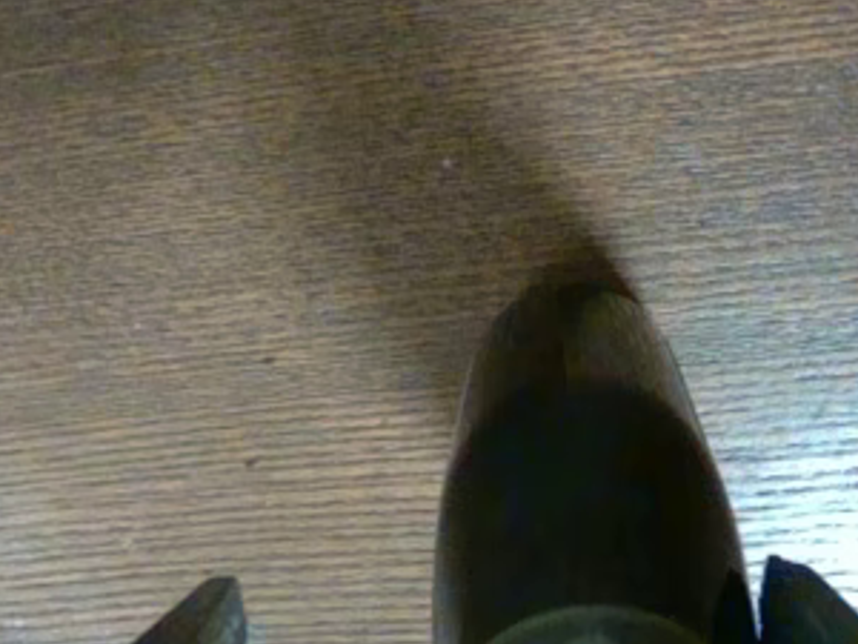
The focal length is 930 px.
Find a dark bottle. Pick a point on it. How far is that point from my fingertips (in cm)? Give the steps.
Where the fingertips would meet: at (461, 630), depth ~ 9.5 cm
Dark bottle: at (590, 565), depth ~ 8.3 cm
Ahead = object depth - fingertip depth = 8.3 - 9.5 = -1.2 cm
Right of the fingertips ~ 1.2 cm
Down from the fingertips ~ -1.0 cm
Total distance = sqrt(ahead**2 + right**2 + down**2) = sqrt((-1.2)**2 + 1.2**2 + (-1.0)**2) = 2.0 cm
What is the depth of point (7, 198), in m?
0.159
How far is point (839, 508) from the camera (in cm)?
16.3
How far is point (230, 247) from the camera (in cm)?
15.9
